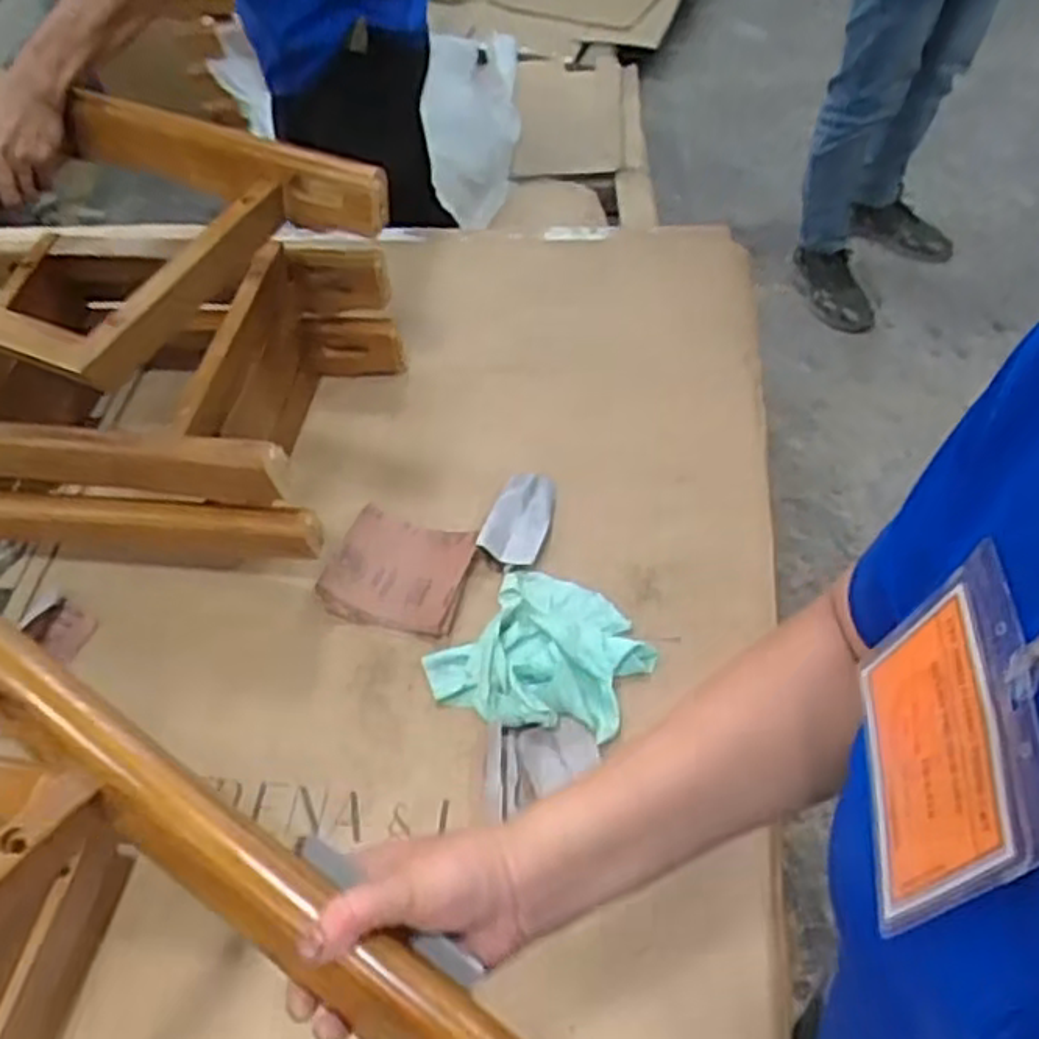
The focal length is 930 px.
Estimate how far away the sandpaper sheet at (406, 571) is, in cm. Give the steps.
Edge pixels: (327, 561), (460, 599)
Actual span ~ 13.8 cm
Span in pixels = sqrt((460 - 327)**2 + (599 - 561)**2) = 138 px
Depth = focal length * actual span / span in pixels = 930 * 13.8 / 138 = 93.0 cm
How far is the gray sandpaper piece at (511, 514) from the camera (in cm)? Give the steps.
Edge pixels: (543, 475), (500, 564)
Actual span ~ 10.1 cm
Span in pixels = sqrt((543 - 500)**2 + (564 - 475)**2) = 99 px
Depth = focal length * actual span / span in pixels = 930 * 10.1 / 99 = 94.9 cm
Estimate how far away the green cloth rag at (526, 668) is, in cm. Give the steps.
Edge pixels: (423, 657), (618, 734)
Actual span ~ 19.1 cm
Span in pixels = sqrt((618 - 423)**2 + (734 - 657)**2) = 210 px
Depth = focal length * actual span / span in pixels = 930 * 19.1 / 210 = 84.6 cm
